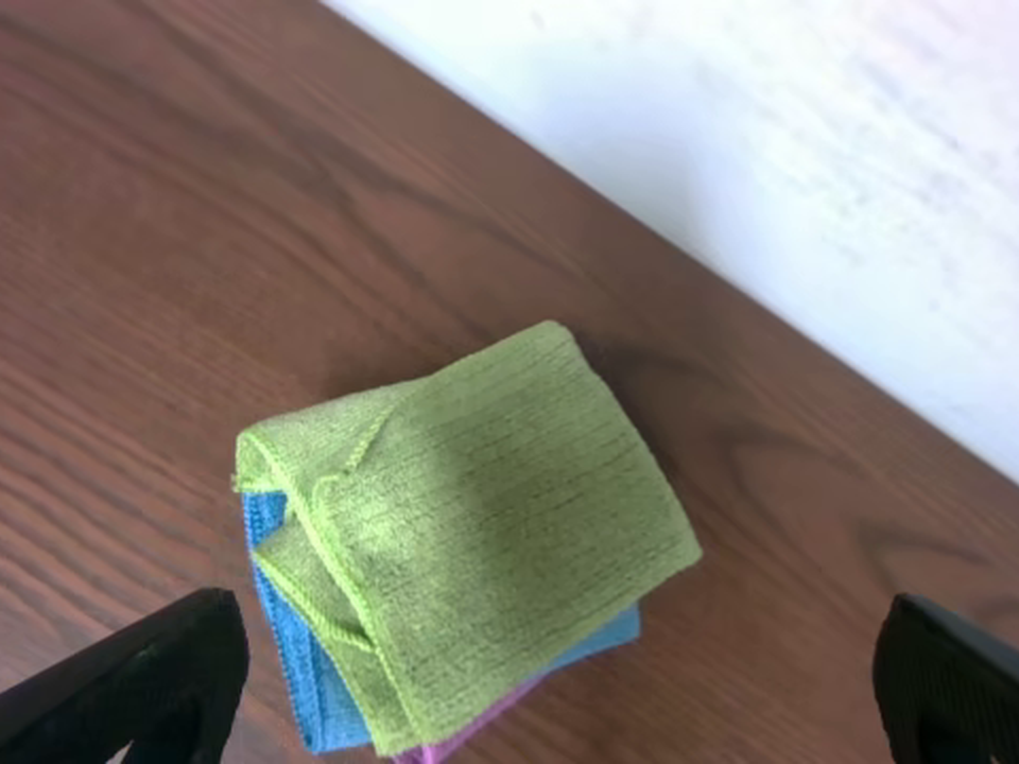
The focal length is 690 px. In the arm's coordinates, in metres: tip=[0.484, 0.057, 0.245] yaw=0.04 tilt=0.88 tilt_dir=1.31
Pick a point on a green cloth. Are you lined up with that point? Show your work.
Green cloth: at (487, 527)
Spot straight below the gripper: (393, 639)
Error right in the picture ≈ 0.031 m
Error up in the picture ≈ 0.040 m
Picture right, in the arm's axes = (cos(yaw), sin(yaw)) = (cos(0.04), sin(0.04)) = (0.999, 0.040)
Picture up, in the arm's axes = (-sin(yaw), cos(yaw)) = (-0.040, 0.999)
Move = error right * picture right + error up * picture up = 0.031 * (0.999, 0.040) + 0.040 * (-0.040, 0.999) = (0.029, 0.041) m
New position = tip + move = (0.484, 0.057) + (0.029, 0.041) = (0.513, 0.098) m
Distance to move = sqrt(0.029^2 + 0.041^2) = 0.050 m
Lined up (within 0.02 m)? 0.050 >= 0.02, so no
